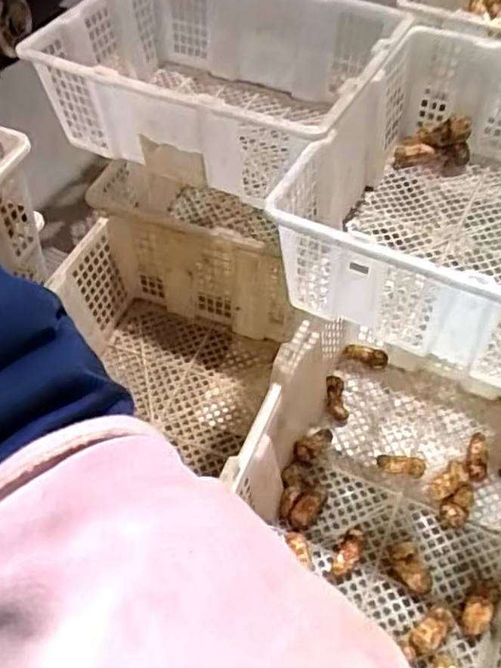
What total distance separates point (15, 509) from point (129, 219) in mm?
756

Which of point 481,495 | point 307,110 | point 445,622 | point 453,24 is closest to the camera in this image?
point 445,622

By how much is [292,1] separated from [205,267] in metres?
0.447

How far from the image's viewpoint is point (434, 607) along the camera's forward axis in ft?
2.317

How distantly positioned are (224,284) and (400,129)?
1.228ft

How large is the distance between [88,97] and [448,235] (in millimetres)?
548

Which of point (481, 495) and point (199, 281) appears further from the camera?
point (199, 281)

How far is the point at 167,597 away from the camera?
0.548ft

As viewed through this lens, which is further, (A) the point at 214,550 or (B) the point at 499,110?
(B) the point at 499,110

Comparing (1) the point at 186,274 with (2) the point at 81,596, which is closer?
(2) the point at 81,596

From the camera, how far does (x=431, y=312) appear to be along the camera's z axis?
648mm

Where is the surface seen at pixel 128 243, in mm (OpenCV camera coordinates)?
(-190, -141, 937)

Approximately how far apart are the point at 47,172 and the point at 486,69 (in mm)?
920

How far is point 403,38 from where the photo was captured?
2.807 feet

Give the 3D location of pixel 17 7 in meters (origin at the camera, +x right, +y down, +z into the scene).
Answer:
(-0.535, -0.748, 1.382)

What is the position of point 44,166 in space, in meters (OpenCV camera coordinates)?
(-0.458, -0.373, 1.338)

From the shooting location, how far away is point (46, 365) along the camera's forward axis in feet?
0.734

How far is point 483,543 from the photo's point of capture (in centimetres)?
76.7

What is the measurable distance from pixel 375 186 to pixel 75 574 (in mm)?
844

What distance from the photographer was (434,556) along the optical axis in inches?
29.84

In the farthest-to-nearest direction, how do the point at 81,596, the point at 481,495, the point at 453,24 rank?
the point at 453,24
the point at 481,495
the point at 81,596

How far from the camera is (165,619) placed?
16.3cm

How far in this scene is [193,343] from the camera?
3.141 ft
